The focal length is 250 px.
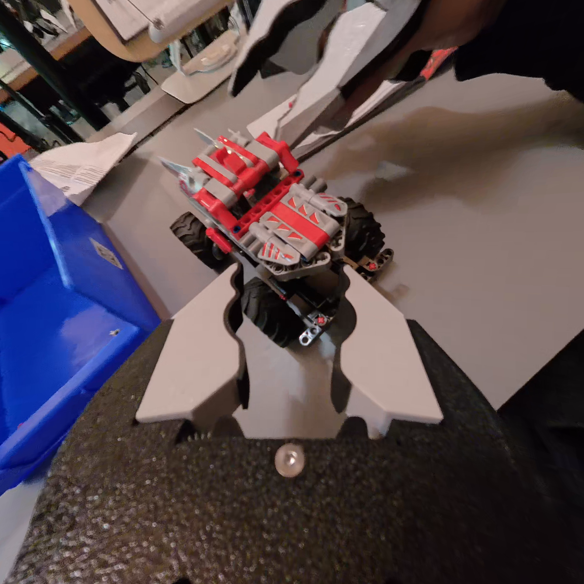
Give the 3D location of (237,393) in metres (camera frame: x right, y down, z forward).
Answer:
(-0.016, 0.029, 0.071)

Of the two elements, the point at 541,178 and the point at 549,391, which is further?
the point at 541,178

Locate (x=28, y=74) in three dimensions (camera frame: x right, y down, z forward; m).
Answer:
(-1.129, -0.930, 1.049)

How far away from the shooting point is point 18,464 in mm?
185

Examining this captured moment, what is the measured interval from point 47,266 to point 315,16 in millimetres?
438

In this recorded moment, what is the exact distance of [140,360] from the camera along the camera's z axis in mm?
76

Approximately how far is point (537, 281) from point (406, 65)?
18.3 cm

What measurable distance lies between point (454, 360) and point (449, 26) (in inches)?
8.36

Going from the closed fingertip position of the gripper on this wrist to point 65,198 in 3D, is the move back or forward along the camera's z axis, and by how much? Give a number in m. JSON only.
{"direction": "forward", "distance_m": 0.155}

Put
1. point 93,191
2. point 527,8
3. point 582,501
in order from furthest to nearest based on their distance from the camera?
1. point 93,191
2. point 527,8
3. point 582,501

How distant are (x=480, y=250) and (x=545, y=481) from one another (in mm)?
146

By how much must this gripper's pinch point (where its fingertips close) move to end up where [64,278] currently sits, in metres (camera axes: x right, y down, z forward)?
(-0.144, 0.006, 0.002)

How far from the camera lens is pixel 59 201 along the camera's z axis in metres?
0.276

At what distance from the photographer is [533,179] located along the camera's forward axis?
0.200 meters

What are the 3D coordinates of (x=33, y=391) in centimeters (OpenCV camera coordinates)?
(-27.6, 10.6, 26.2)

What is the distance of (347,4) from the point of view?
0.165 metres

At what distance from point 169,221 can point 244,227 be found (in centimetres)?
23.5

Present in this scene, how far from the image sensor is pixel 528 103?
0.756 ft

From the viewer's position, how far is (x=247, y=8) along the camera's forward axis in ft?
1.085

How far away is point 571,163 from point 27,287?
624 millimetres

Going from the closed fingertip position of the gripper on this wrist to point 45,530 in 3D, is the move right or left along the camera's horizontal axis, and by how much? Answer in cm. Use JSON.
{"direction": "left", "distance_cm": 4.4}

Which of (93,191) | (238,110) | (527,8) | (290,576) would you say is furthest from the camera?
(93,191)

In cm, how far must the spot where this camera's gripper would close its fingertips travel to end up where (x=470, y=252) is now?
14.5

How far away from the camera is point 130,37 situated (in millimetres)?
328

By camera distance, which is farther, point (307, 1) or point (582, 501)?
point (307, 1)

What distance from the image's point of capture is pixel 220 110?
0.400 m
